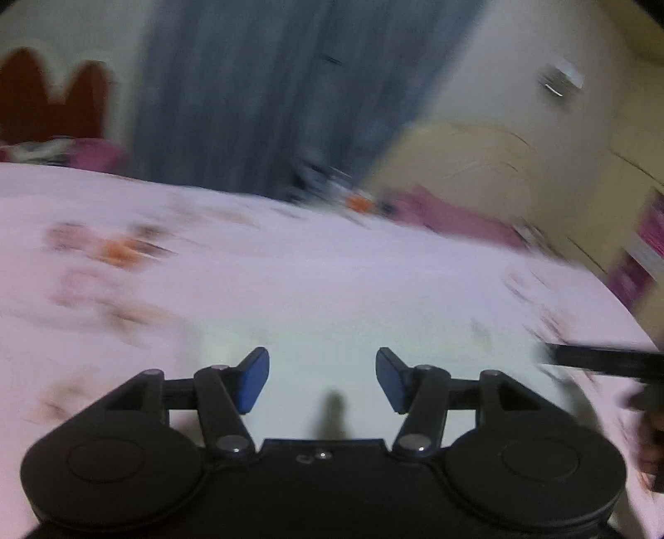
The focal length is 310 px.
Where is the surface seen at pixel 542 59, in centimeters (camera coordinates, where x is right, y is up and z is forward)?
(131.3, 134.2, 114.7)

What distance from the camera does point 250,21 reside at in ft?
2.89

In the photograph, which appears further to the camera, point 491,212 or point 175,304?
point 491,212

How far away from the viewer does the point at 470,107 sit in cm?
131.2

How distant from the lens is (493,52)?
1.12 m

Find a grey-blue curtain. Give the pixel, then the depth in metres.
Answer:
(270, 95), 1.108 metres

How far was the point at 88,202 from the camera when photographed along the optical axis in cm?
24.2

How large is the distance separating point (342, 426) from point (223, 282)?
0.14 meters

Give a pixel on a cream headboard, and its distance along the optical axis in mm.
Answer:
(498, 166), 1541 mm

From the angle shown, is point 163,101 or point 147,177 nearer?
point 163,101

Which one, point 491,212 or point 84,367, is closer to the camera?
point 84,367

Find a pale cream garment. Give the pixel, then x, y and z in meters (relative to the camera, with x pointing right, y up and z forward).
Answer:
(332, 369), at (0.005, -0.060, 0.205)

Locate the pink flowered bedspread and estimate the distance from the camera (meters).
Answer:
[291, 269], 0.277 meters

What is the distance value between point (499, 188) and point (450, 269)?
5.380 ft

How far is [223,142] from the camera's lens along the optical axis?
119.0 centimetres

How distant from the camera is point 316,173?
1360mm

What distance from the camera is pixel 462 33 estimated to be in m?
1.03

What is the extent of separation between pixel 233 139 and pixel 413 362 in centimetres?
126.7

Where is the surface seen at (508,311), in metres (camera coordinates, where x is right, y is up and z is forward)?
(0.245, -0.040, 0.361)

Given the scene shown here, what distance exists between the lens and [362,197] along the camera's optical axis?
140.5 centimetres

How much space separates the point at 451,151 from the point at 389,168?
37.0cm
